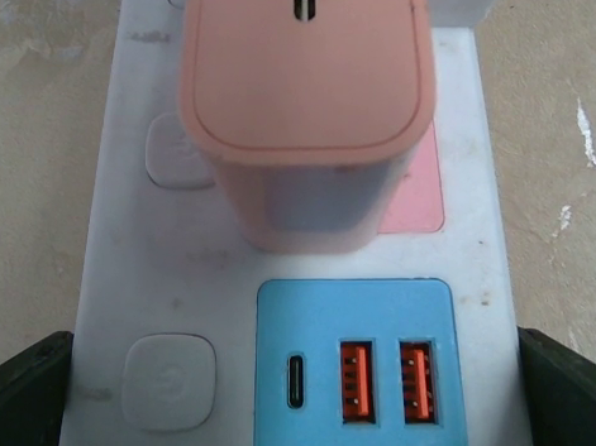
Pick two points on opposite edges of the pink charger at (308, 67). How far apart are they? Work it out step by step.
Actual size ≈ 2.8 cm
Edge pixels: (182, 67), (433, 67)
Size in pixels = 433 - 182 = 251 px
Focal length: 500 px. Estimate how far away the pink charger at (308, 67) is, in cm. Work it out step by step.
Distance from the camera = focal length × actual size / size in pixels = 500 × 2.8 / 251 = 5.6 cm
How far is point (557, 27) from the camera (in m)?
0.159
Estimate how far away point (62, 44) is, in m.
0.199
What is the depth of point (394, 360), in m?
0.083
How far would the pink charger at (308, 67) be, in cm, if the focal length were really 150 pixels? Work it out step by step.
Distance from the camera = focal length × actual size / size in pixels = 150 × 2.8 / 251 = 1.7 cm
